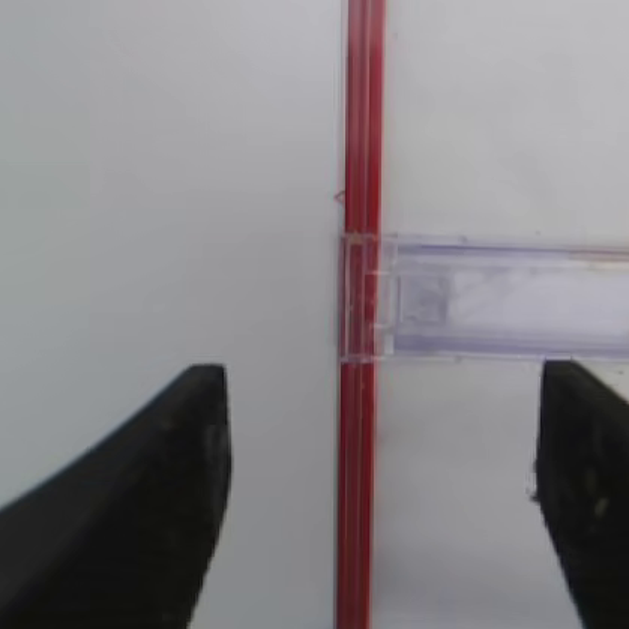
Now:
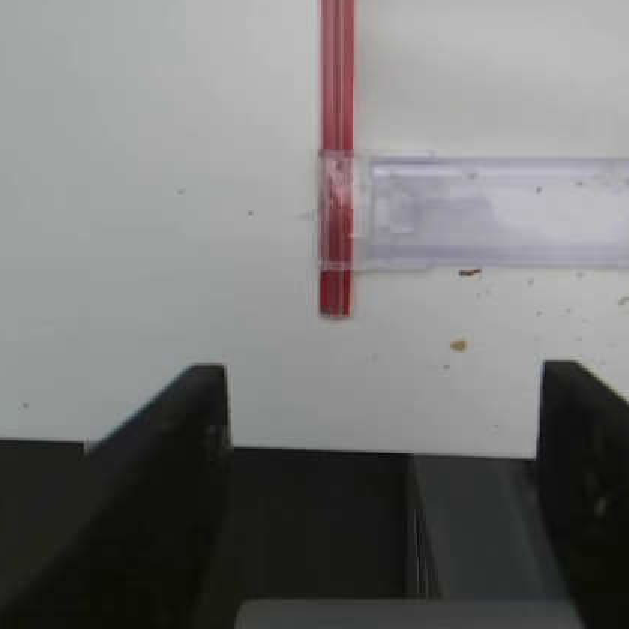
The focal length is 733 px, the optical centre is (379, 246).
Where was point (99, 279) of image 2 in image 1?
out of view
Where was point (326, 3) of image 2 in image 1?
[343, 515]
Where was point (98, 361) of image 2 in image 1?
out of view
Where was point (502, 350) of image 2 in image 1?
out of view
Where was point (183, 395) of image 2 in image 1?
on the gripper
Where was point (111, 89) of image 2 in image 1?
hidden
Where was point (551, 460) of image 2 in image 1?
on the gripper
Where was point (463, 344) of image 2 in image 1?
out of view
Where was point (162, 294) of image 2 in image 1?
out of view
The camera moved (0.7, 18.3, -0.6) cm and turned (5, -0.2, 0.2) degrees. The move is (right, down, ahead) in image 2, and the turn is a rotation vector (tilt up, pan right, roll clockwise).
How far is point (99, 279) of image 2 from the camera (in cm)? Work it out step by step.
Same point in image 1: out of view, so can't triangulate
Estimated depth ≈ 25.0 cm
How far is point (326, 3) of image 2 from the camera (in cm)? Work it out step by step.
Same point in image 1: (343, 515)
Lens distortion: small
With the camera's turn undone = (343, 515) rotated by (-5, 0.2, -0.2) degrees = (345, 590)
Parallax in y = 590 - 3 = 587 px
Pixels from centre = 590 - 246 = 344 px
Depth = (focal length * move down - pixels from centre * move ahead) / parallax = (733 * 18.3 - 344 * (-0.6)) / 587 = (13413.9 - (-206.4)) / 587 = 13620.3 / 587 = 23.2 cm
